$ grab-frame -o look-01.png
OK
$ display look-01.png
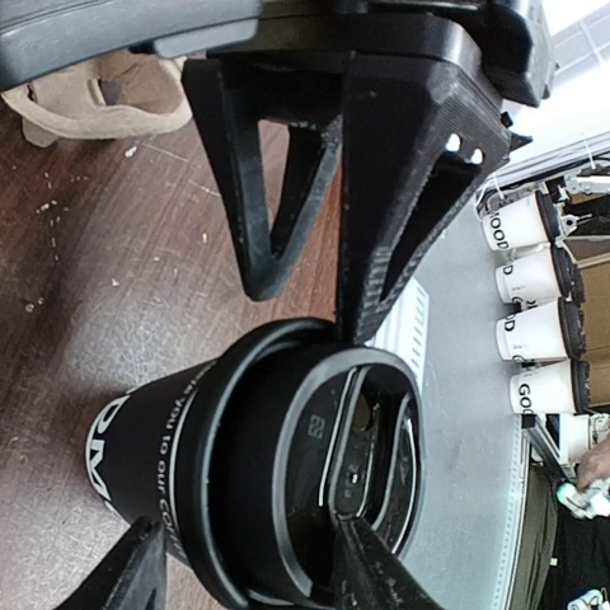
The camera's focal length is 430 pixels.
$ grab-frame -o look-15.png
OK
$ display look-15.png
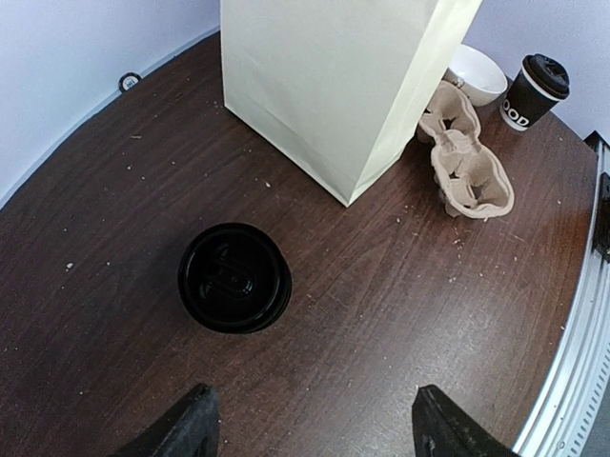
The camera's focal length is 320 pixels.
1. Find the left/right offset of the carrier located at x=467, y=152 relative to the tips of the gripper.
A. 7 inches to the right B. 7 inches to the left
A.
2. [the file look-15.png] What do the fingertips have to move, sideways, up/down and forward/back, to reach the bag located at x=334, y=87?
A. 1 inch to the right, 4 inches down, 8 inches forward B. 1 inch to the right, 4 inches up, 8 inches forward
B.
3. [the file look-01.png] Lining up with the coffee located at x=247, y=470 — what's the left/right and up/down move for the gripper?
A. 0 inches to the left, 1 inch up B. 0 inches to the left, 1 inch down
A.
